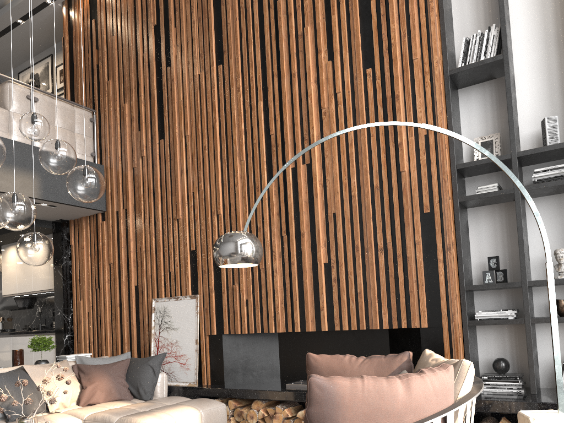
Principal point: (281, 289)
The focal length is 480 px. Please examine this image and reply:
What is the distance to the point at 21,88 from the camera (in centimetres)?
552

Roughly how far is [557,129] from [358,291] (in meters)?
2.01

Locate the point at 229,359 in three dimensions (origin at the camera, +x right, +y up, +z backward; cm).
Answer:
(-57, -76, -520)

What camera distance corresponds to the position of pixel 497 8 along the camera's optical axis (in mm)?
4218

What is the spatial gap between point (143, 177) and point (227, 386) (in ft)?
9.09

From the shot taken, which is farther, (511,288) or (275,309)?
(275,309)

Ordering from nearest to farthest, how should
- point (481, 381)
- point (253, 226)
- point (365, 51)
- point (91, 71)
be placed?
point (481, 381) → point (365, 51) → point (253, 226) → point (91, 71)

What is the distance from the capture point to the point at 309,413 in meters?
2.12

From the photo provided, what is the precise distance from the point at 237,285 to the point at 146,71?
2.97 meters

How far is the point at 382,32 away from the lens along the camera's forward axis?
425 cm

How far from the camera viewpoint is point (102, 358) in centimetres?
528

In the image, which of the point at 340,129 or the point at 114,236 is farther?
the point at 114,236

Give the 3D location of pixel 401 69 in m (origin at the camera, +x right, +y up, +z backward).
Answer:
(1.03, 1.91, -4.16)

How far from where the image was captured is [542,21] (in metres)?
4.03

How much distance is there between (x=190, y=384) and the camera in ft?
17.2

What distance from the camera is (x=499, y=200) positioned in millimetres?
4045

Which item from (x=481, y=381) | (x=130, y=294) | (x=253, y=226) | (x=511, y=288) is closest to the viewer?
(x=481, y=381)

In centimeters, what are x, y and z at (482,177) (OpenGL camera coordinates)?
(177, 99, -426)

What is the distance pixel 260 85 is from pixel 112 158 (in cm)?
235

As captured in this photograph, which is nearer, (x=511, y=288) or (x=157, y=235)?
(x=511, y=288)

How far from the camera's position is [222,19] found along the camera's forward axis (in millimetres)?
5248

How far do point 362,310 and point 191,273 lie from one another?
211cm

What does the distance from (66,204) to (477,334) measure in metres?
4.80
